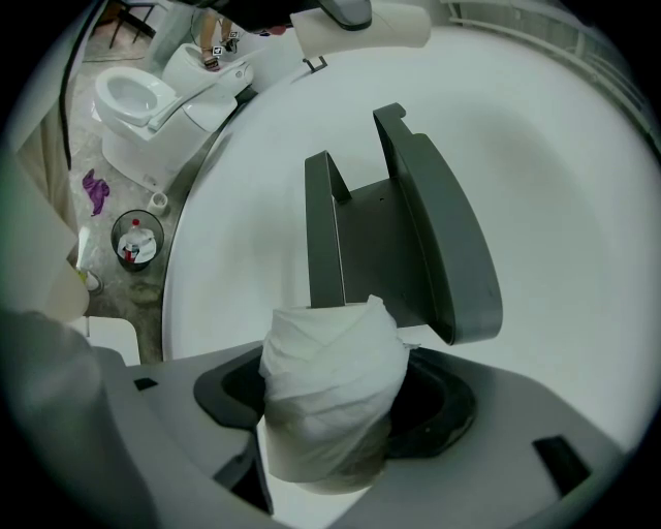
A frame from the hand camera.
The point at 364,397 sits 6.3 centimetres from the camera.
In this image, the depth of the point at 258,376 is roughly 7.5 centimetres.
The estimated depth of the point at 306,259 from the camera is 20.1 centimetres.
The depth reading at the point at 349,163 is 21.0 centimetres.
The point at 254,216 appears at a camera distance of 28.2 centimetres.
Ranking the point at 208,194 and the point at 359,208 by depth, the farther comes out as the point at 208,194.
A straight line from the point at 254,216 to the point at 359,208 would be 20.9 centimetres long.
